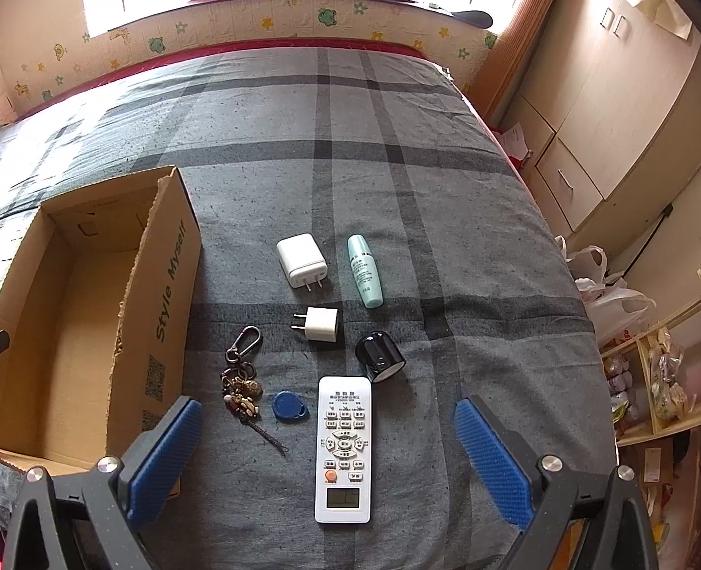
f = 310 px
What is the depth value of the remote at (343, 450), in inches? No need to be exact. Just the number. 9
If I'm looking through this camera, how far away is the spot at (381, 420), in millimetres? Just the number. 262
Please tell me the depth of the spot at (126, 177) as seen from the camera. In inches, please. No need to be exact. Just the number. 9
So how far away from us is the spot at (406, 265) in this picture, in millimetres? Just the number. 355
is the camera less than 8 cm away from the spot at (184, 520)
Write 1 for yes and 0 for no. 0
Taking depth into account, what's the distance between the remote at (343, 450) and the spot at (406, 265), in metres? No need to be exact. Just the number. 0.21
